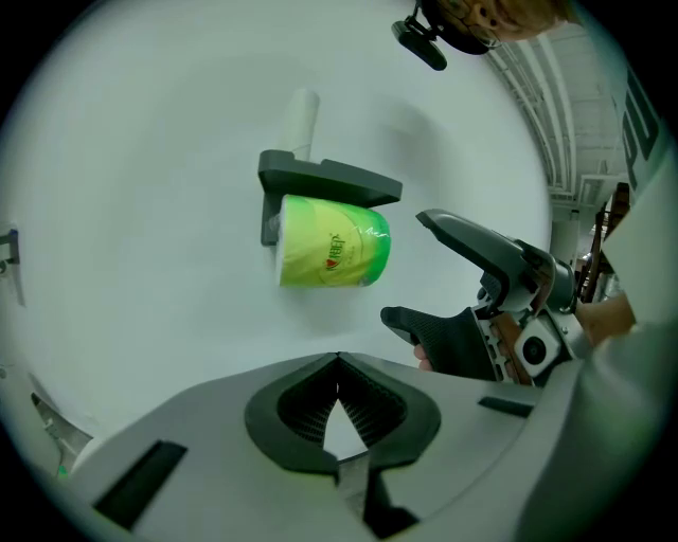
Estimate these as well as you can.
Question: What's the distance from my viewpoint to the spot at pixel (426, 237)? Tell me briefly.
Answer: Somewhere near 32.5 centimetres.

Question: what is distance of the spot at pixel (322, 218) to the camera
Tell me briefly.
Answer: Depth: 12.6 centimetres.

Question: Work out how far the spot at pixel (468, 157) is from the camera's viewpoint. Tell me briefly.
Answer: 31.8 centimetres, roughly.

Question: depth from camera for the spot at pixel (274, 326)
Tell me briefly.
Answer: The camera is 26.0 centimetres from the spot at pixel (274, 326).

